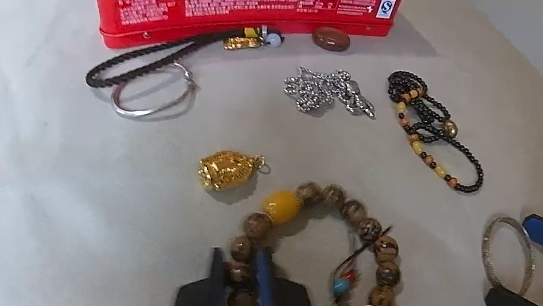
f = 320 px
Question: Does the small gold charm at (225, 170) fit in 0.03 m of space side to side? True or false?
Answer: true

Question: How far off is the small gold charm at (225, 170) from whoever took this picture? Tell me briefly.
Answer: Roughly 0.139 m from the viewpoint.

